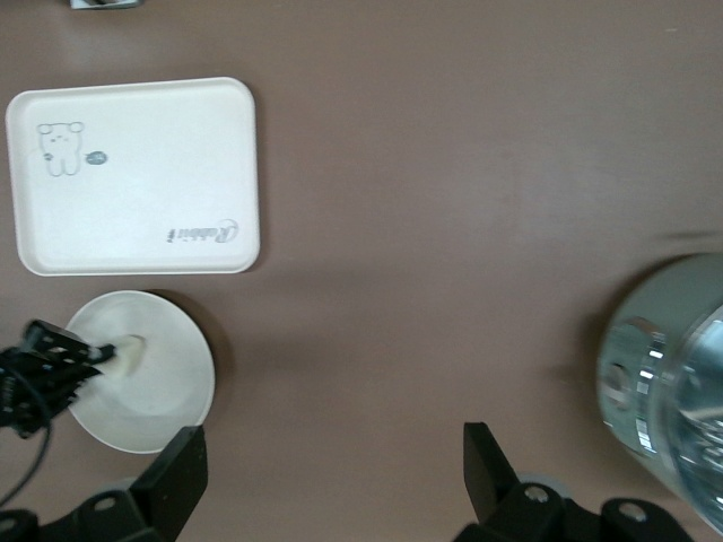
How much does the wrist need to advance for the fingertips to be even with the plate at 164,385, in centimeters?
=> 36.1 centimeters
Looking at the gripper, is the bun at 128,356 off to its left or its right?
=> left
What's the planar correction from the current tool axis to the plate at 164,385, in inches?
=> 9.1 inches left / 4.8 inches down
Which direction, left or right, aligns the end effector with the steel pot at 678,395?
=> right
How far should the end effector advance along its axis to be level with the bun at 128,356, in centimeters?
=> 33.3 centimeters
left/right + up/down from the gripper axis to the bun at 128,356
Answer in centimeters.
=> 25.8 centimeters left / 7.5 centimeters down
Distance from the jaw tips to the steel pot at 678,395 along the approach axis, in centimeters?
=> 17.9 centimeters
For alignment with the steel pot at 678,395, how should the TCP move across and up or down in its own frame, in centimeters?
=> 26.7 centimeters right / 6.2 centimeters down
